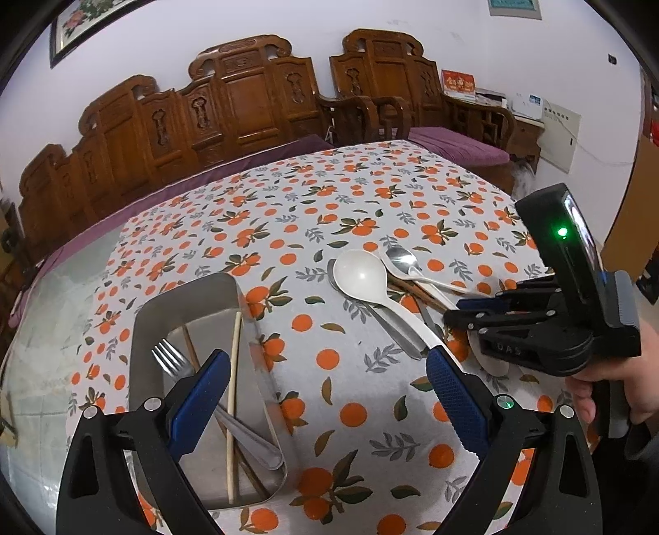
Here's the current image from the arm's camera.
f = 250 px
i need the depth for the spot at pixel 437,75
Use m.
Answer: 1.086 metres.
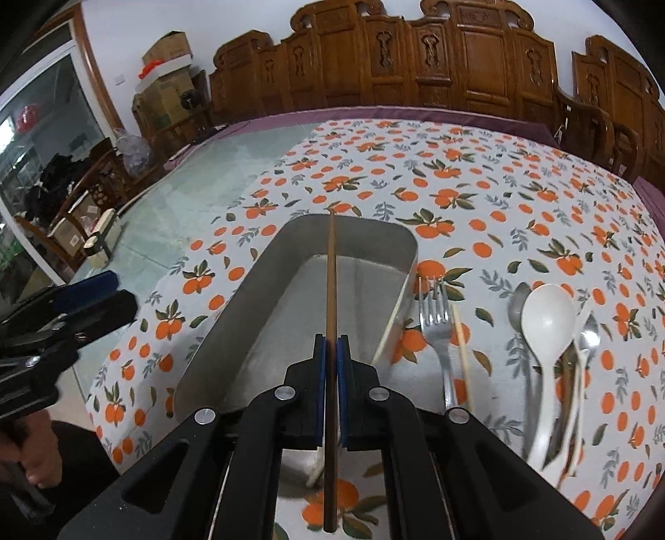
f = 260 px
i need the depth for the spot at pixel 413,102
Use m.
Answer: 0.920 metres.
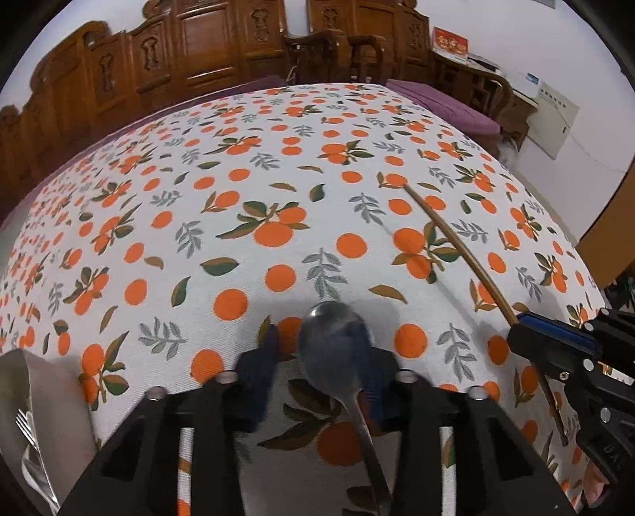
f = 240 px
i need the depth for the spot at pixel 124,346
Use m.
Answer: 0.118 metres.
